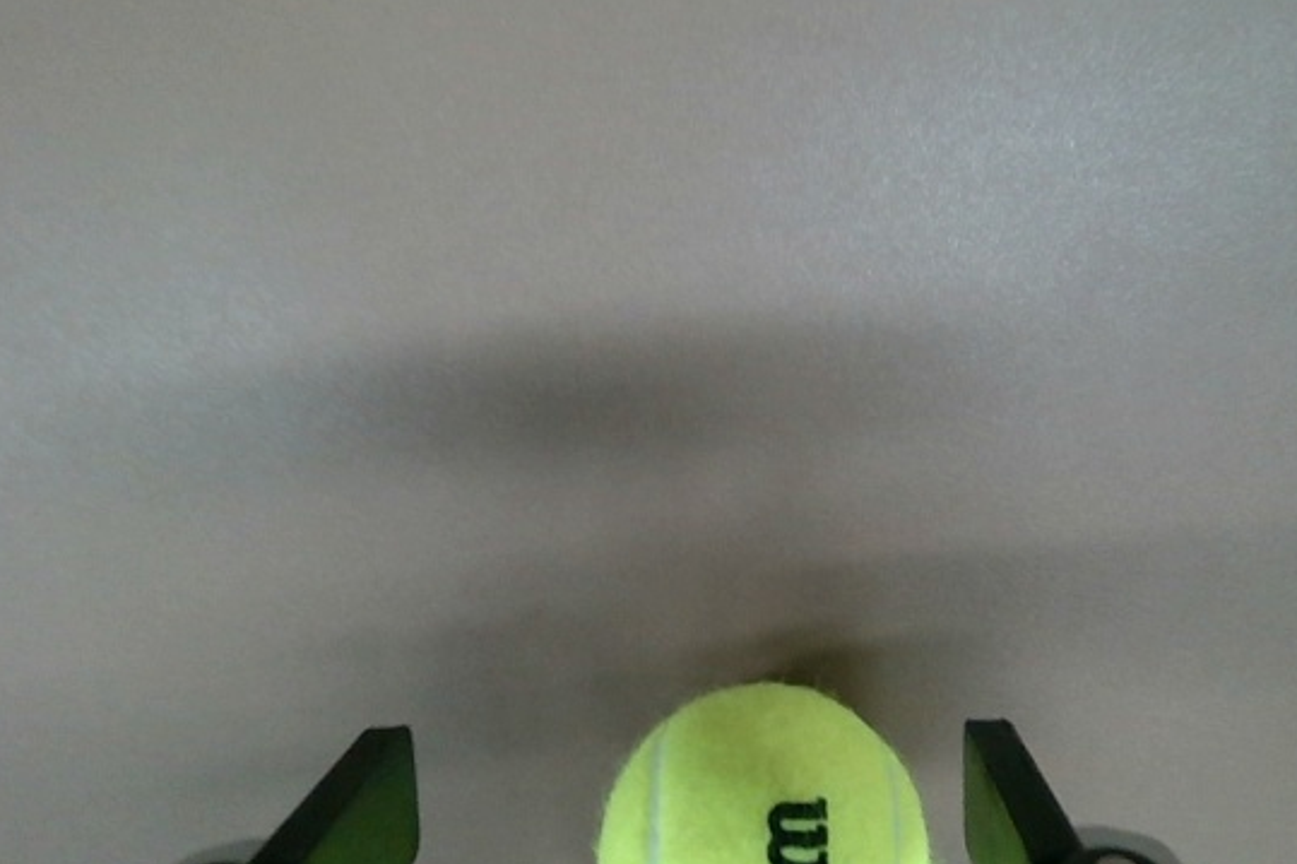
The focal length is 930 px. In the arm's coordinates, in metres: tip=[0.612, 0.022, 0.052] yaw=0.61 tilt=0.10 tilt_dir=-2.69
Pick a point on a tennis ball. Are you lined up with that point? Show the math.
Tennis ball: pixel (761, 829)
Going straight down, the gripper lands at: (702, 702)
Gap right in the picture ≈ 0.012 m
Gap up in the picture ≈ -0.016 m
Picture right, in the arm's axes = (cos(yaw), sin(yaw)) = (cos(0.61), sin(0.61)) = (0.820, 0.573)
Picture up, in the arm's axes = (-sin(yaw), cos(yaw)) = (-0.573, 0.820)
Move = gap right × picture right + gap up × picture up = 0.012 × (0.820, 0.573) + (-0.016) × (-0.573, 0.820) = (0.019, -0.006) m
Target = tip + move = (0.612, 0.022) + (0.019, -0.006) = (0.631, 0.016) m
Length of the move = √(0.019² + (-0.006)²) = 0.01992 m
Lined up (within 0.02 m)? 0.01992 < 0.02, so yes
